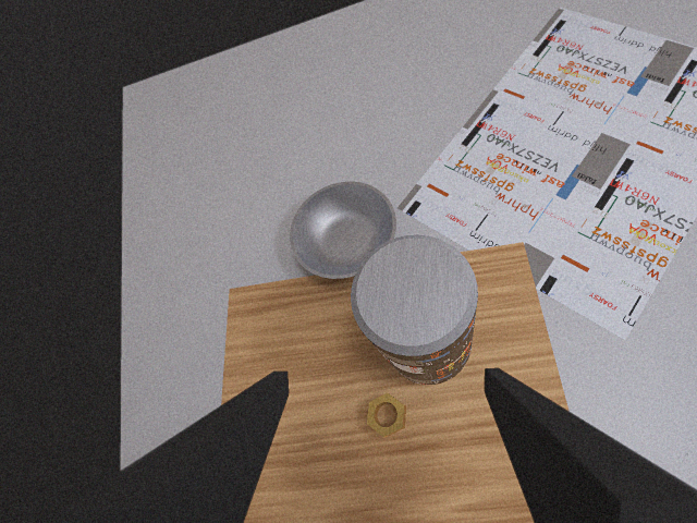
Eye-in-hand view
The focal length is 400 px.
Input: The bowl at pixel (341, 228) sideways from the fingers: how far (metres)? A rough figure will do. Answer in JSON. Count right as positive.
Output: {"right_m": -0.04}
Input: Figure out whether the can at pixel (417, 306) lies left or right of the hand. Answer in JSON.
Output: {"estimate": "right"}
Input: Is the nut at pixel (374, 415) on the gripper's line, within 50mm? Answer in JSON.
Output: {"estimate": false}
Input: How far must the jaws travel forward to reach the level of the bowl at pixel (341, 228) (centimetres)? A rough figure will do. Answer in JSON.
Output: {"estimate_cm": 23}
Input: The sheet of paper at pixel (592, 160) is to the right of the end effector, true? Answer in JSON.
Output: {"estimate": true}
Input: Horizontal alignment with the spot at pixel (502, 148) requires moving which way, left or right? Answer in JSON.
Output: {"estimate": "right"}
